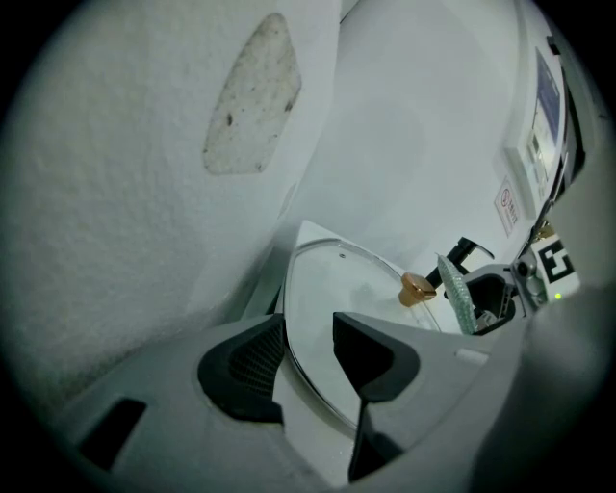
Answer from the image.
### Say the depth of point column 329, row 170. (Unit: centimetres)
28.3 cm

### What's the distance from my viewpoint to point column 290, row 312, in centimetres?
12.6 cm

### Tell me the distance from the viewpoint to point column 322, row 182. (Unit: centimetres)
29.5 cm

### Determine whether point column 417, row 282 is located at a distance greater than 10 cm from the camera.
Yes

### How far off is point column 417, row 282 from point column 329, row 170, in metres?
0.257 m

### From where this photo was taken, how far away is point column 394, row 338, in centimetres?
6.3 cm

